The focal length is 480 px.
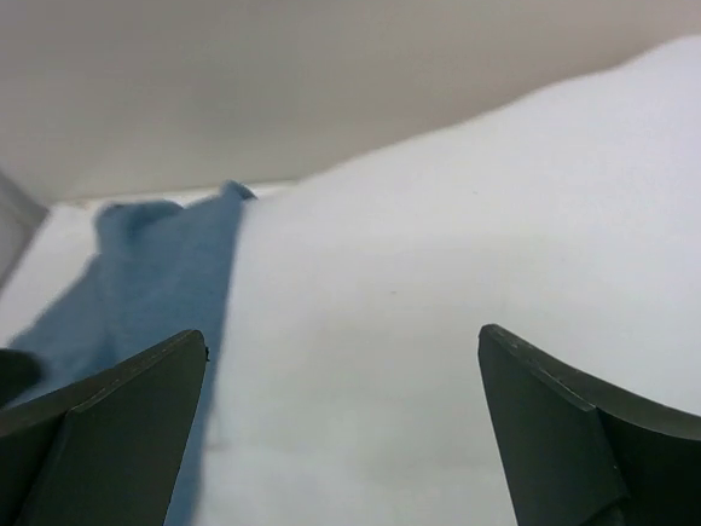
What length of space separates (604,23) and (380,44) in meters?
0.19

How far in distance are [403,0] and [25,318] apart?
0.59 metres

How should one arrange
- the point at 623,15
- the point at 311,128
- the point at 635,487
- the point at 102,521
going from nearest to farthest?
1. the point at 635,487
2. the point at 102,521
3. the point at 623,15
4. the point at 311,128

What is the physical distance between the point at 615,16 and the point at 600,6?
0.64 inches

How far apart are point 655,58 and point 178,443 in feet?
1.49

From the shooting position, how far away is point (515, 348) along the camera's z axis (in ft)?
0.39

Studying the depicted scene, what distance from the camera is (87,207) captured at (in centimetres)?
72.5

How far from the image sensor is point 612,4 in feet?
1.23

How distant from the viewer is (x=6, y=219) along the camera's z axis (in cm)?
77.7

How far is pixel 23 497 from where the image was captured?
69 mm

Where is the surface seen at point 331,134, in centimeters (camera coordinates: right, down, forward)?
(-2.1, -14.4, 54.2)

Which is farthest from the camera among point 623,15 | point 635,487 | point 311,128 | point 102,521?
point 311,128

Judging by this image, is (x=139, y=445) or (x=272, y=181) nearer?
(x=139, y=445)

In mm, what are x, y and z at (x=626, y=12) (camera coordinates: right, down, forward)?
(219, -198, 376)

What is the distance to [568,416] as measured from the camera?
0.09 metres

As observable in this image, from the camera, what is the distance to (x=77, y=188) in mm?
726

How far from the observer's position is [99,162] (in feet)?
2.17

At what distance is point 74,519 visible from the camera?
81 mm

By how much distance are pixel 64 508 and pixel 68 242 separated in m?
0.71

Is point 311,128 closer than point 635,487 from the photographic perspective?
No

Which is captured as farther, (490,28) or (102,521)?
(490,28)

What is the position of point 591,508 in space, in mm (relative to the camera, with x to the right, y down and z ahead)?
(40, 41, 76)

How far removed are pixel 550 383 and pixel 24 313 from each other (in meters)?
0.71
